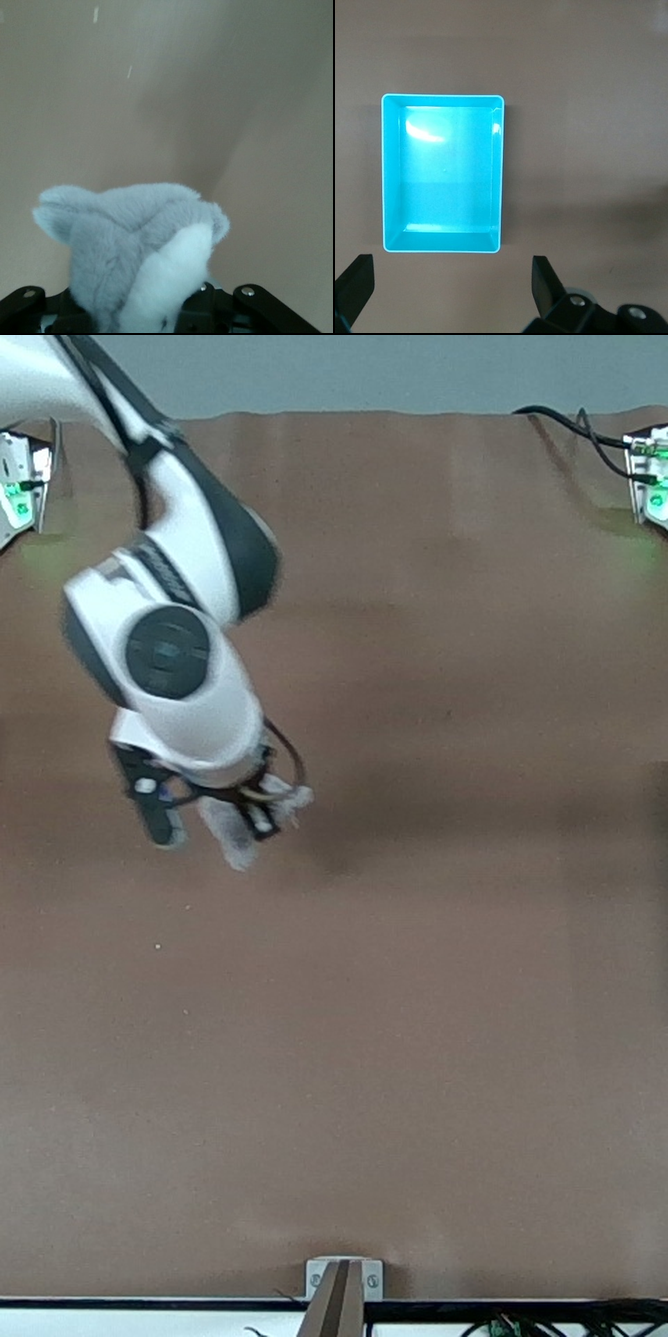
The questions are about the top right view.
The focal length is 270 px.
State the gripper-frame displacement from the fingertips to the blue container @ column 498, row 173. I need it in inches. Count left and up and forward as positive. -2.8, 0.7, 16.6
